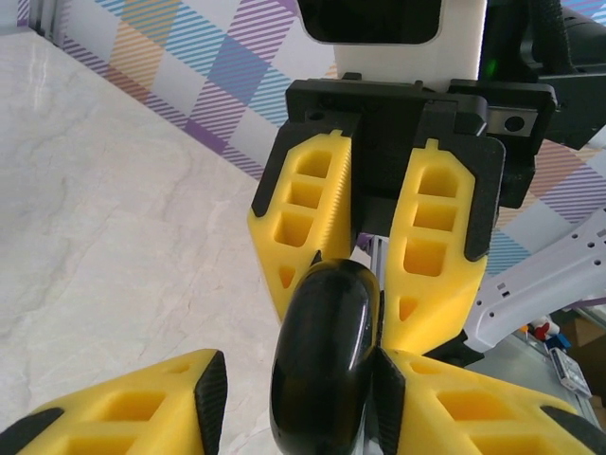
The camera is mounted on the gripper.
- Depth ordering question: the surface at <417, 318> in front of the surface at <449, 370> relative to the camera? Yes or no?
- no
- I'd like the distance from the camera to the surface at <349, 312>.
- The surface at <349, 312> sits about 7.9 centimetres away.
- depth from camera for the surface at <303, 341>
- Approximately 7.6 centimetres.
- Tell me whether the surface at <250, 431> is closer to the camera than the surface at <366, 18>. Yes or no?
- no
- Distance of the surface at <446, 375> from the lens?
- It's roughly 7.2 centimetres from the lens.
